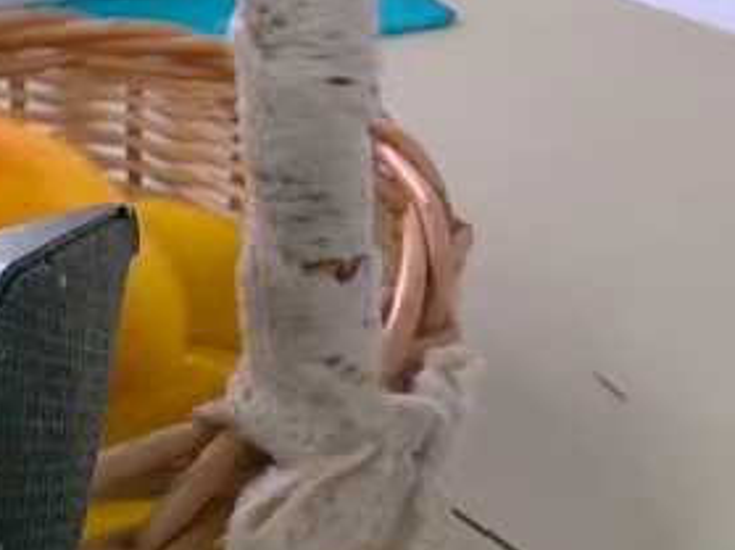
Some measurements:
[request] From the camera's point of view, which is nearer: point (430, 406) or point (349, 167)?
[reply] point (349, 167)
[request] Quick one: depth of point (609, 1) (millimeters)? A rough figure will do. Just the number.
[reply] 609
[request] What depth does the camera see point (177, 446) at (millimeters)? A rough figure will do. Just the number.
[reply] 137
